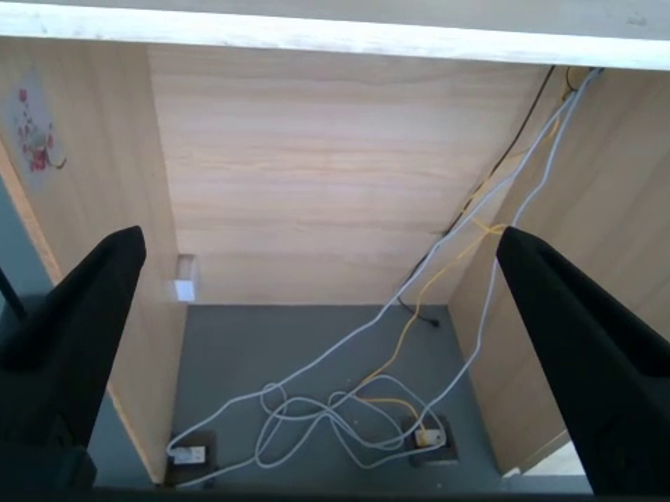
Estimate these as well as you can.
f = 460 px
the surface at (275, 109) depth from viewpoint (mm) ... 871
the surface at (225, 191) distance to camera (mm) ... 998
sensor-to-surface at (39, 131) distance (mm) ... 312
